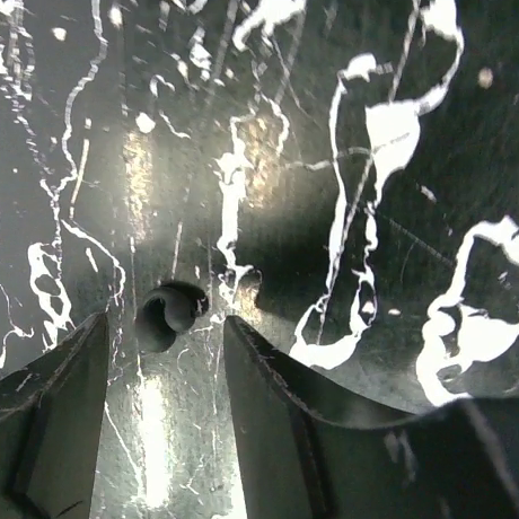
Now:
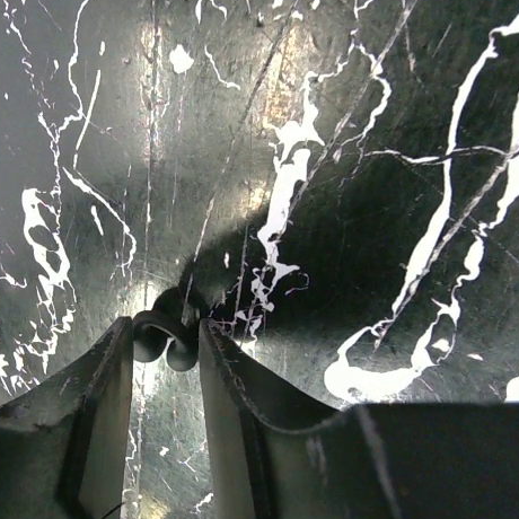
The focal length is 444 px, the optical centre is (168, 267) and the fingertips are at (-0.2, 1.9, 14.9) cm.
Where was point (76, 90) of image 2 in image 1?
[70, 157]
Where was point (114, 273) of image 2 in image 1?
[109, 304]
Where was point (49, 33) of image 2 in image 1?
[48, 118]
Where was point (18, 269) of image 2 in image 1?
[26, 319]
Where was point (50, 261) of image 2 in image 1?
[53, 305]
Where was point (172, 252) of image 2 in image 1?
[154, 274]
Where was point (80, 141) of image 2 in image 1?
[75, 196]
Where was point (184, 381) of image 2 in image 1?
[176, 396]
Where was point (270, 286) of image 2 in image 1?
[233, 287]
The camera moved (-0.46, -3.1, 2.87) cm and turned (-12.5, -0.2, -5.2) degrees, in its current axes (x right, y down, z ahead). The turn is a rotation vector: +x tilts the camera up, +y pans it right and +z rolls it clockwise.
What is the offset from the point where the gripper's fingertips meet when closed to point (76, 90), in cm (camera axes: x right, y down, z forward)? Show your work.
In image 1: (70, 157)
Lens distortion: small
Without the rotation = (70, 157) rotated by (12.5, 0.2, 5.2) degrees = (79, 37)
Shift in y = 37 − 90 = -53 px
Pixels from centre = 37 − 267 = -230 px
Depth = (focal length × move down − pixels from centre × move ahead) ÷ shift = (444 × (-3.1) − (-230) × 2.87) ÷ (-53) = (-1376.4 − (-660.1)) ÷ (-53) = -716.3 ÷ (-53) = 13.5 cm
Right of the camera = (x − centre x) × depth ÷ focal length = (76 − 168) × 13.5 ÷ 444 = -2.8 cm
Down from the camera = (y − centre y) × depth ÷ focal length = (90 − 267) × 13.5 ÷ 444 = -5.4 cm
From the fingertips = (right, down, depth) − fingertips = (-2.8, -5.4, 13.5) − (-0.2, 1.9, 14.9) = (-2.6, -7.3, -1.4) cm
Between the fingers? no
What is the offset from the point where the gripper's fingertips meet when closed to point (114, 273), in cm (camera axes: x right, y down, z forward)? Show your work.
In image 1: (109, 304)
Lens distortion: small
Without the rotation = (109, 304) rotated by (12.5, 0.2, 5.2) degrees = (111, 201)
Shift in y = 201 − 273 = -72 px
Pixels from centre = 201 − 267 = -66 px
Depth = (focal length × move down − pixels from centre × move ahead) ÷ shift = (444 × (-3.1) − (-66) × 2.87) ÷ (-72) = (-1376.4 − (-189.42)) ÷ (-72) = -1186.98 ÷ (-72) = 16.5 cm
Right of the camera = (x − centre x) × depth ÷ focal length = (114 − 168) × 16.5 ÷ 444 = -2.0 cm
Down from the camera = (y − centre y) × depth ÷ focal length = (273 − 267) × 16.5 ÷ 444 = 0.2 cm
From the fingertips = (right, down, depth) − fingertips = (-2.0, 0.2, 16.5) − (-0.2, 1.9, 14.9) = (-1.8, -1.7, 1.6) cm
Between the fingers? no
